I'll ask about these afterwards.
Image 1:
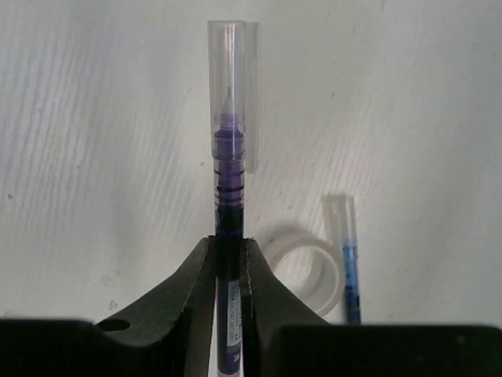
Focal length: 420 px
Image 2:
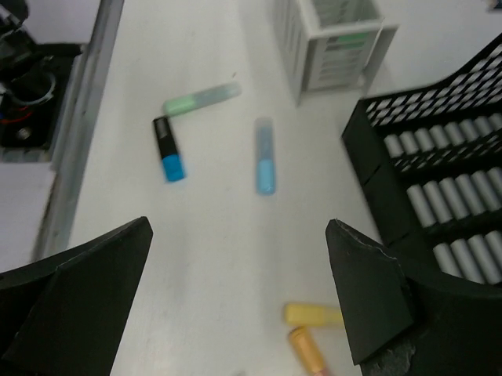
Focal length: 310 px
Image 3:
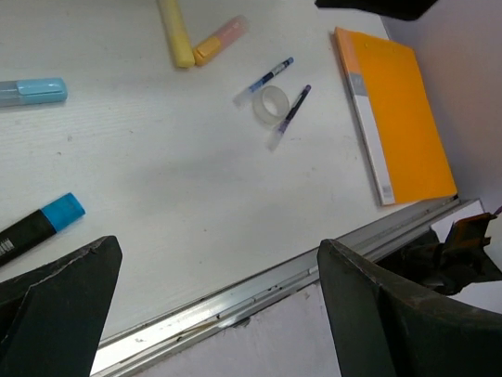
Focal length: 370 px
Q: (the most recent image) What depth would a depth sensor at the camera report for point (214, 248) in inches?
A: 16.6 inches
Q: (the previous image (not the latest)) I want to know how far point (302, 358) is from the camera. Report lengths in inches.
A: 12.6 inches
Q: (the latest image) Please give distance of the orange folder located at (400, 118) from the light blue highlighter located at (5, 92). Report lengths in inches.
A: 24.3 inches
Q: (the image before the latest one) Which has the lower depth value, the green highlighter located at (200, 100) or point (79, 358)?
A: point (79, 358)
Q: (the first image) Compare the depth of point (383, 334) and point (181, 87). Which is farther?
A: point (181, 87)
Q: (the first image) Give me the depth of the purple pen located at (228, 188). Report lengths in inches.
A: 5.2 inches
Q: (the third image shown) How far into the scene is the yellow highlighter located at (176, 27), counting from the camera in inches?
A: 18.1 inches
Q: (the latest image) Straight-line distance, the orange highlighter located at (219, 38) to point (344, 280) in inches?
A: 17.6 inches
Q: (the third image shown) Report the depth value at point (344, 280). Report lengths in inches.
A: 4.6 inches
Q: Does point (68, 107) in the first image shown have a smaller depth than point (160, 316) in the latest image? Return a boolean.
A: true
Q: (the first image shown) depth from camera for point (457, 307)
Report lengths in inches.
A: 11.4 inches
